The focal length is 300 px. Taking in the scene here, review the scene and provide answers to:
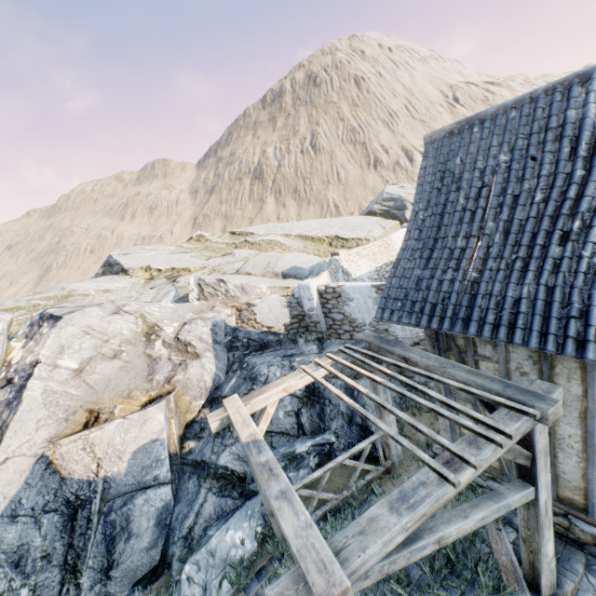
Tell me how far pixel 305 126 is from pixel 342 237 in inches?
2315

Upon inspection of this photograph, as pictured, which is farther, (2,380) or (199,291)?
(199,291)

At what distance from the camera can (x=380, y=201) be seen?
27062 mm

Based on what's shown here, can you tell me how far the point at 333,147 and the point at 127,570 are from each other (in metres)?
66.9

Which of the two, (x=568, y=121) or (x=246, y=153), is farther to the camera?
(x=246, y=153)

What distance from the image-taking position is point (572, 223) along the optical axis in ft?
12.5

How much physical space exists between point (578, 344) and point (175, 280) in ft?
54.7

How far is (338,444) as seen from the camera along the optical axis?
7.15 metres

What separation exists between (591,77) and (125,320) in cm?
1149

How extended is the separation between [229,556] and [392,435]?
4.44m

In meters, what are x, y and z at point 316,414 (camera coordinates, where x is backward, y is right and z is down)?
(-7.63, 0.47, 2.99)

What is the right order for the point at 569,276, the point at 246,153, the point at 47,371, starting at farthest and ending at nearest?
1. the point at 246,153
2. the point at 47,371
3. the point at 569,276

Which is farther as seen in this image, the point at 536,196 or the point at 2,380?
the point at 2,380

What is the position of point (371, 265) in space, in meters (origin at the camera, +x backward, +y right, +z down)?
(-17.67, 4.34, -1.91)

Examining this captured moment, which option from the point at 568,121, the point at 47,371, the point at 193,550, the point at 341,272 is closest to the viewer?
the point at 568,121

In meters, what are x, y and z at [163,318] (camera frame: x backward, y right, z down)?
(-9.95, -4.49, 0.67)

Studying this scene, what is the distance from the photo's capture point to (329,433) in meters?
7.25

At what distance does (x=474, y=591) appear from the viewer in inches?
166

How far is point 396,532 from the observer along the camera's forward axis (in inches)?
95.7

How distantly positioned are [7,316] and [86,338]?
2128 millimetres

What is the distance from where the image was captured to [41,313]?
9281 millimetres

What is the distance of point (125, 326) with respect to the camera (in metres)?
9.28

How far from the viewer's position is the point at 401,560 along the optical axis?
261cm
